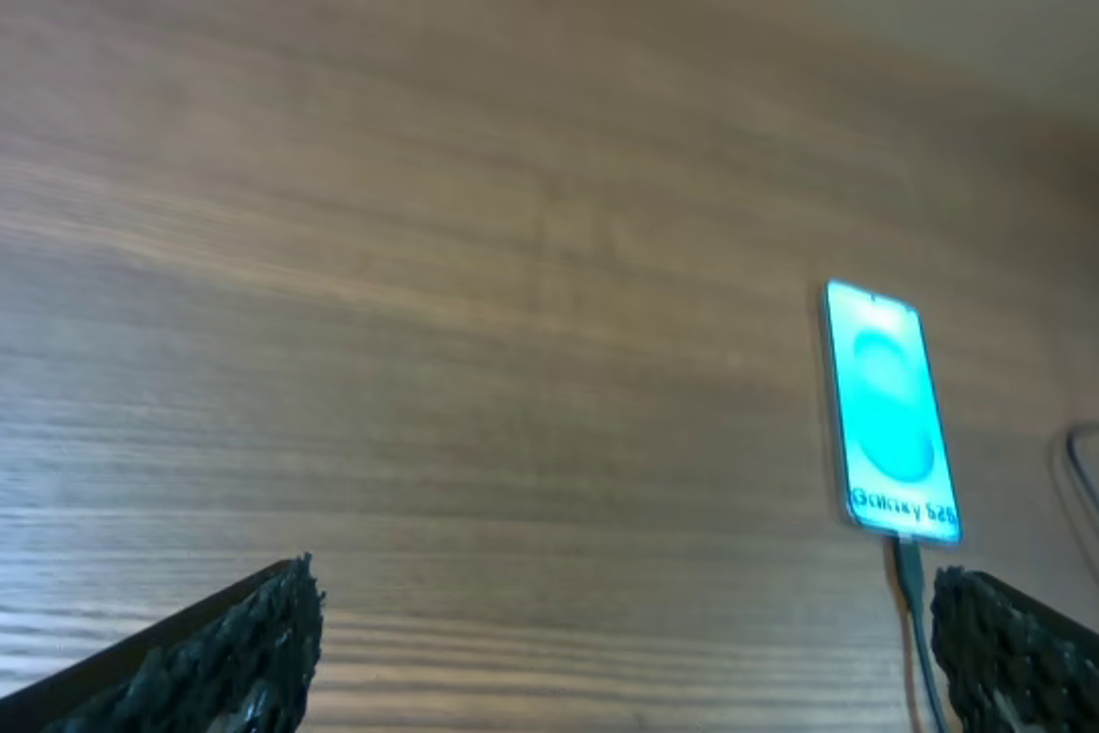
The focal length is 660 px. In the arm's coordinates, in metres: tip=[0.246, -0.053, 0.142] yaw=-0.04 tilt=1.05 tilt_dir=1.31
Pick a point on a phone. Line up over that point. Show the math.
Phone: at (890, 440)
Where the gripper would land: (461, 695)
Offset right in the picture ≈ 0.202 m
Offset up in the picture ≈ 0.128 m
Picture right, in the arm's axes = (cos(yaw), sin(yaw)) = (cos(-0.04), sin(-0.04)) = (0.999, -0.040)
Picture up, in the arm's axes = (-sin(yaw), cos(yaw)) = (0.040, 0.999)
Move = offset right * picture right + offset up * picture up = 0.202 * (0.999, -0.040) + 0.128 * (0.040, 0.999) = (0.207, 0.120) m
New position = tip + move = (0.246, -0.053) + (0.207, 0.120) = (0.453, 0.067) m
Distance to move = sqrt(0.207^2 + 0.120^2) = 0.239 m
Lined up before moving (within 0.02 m)? 0.239 >= 0.02, so no
